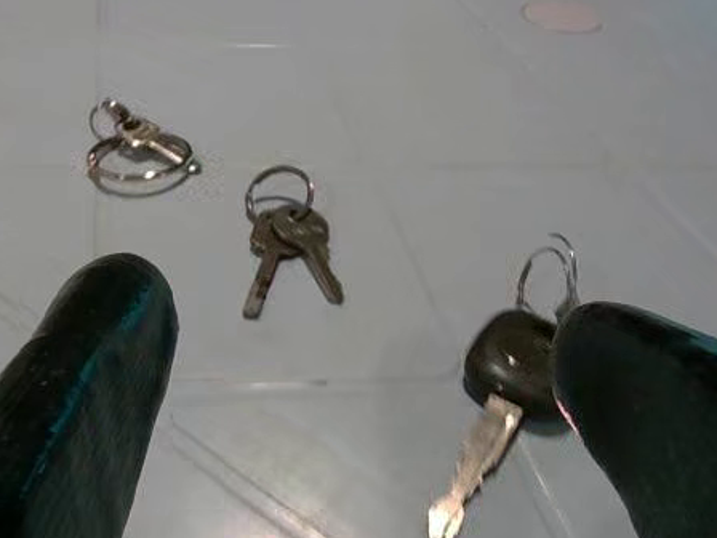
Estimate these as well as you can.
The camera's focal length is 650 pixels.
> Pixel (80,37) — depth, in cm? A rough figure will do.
~36 centimetres
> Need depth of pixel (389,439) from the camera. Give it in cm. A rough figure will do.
~19 centimetres
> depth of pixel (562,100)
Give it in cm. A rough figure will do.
~34 centimetres
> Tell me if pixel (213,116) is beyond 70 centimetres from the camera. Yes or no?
no
